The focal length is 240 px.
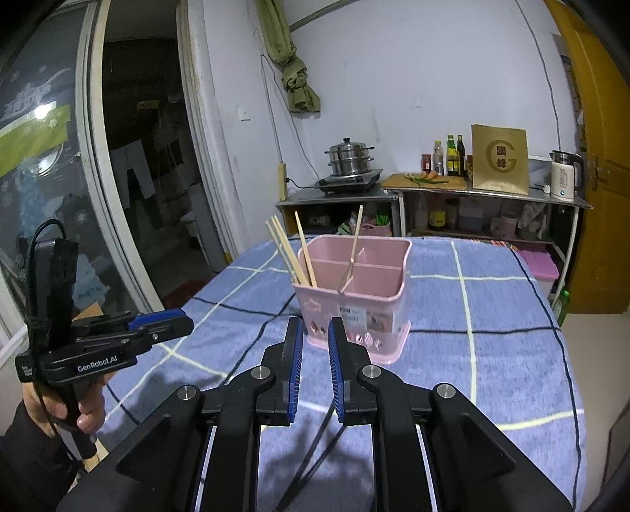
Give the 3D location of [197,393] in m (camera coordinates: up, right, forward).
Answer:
(-0.042, -0.038, 0.065)

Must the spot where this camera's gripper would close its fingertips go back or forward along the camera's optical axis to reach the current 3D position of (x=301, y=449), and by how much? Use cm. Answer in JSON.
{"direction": "forward", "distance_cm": 8.1}

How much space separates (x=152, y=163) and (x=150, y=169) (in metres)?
0.105

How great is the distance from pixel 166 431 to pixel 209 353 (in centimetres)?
36.6

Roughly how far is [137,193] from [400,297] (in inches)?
115.16

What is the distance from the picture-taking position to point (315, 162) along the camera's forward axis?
1.732m

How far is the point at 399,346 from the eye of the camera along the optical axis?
311mm

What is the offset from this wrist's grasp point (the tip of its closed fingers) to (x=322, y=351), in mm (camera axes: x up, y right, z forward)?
(-91, 12, 211)

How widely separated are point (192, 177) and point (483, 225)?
301.6 centimetres

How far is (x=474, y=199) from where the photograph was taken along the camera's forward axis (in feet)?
3.848

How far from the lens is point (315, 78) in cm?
138.0

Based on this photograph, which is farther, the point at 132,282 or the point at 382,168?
the point at 382,168

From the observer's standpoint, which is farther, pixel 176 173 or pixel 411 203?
pixel 176 173

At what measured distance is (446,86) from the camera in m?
1.018

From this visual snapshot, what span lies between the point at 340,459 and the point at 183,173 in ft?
10.687

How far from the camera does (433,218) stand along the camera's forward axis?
4.453 feet

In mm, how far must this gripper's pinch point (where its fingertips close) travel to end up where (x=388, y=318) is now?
161

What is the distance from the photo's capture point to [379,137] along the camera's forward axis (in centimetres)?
141.5

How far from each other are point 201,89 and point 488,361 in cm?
151.4

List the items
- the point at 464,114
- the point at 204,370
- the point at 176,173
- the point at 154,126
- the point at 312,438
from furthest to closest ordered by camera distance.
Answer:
the point at 176,173 > the point at 154,126 > the point at 464,114 > the point at 204,370 > the point at 312,438

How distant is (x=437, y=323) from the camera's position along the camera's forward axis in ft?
1.101

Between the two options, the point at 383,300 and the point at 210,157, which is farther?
the point at 210,157

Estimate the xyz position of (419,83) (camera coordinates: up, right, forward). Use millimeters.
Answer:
(1133, 666, 1095)

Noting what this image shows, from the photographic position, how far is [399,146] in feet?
4.529

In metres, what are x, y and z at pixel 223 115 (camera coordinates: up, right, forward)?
(0.790, -0.475, 1.044)

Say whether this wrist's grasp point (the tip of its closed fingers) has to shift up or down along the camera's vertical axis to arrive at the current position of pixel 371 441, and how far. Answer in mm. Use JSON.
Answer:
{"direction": "down", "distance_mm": 153}

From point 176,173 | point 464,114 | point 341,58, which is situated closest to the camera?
point 464,114
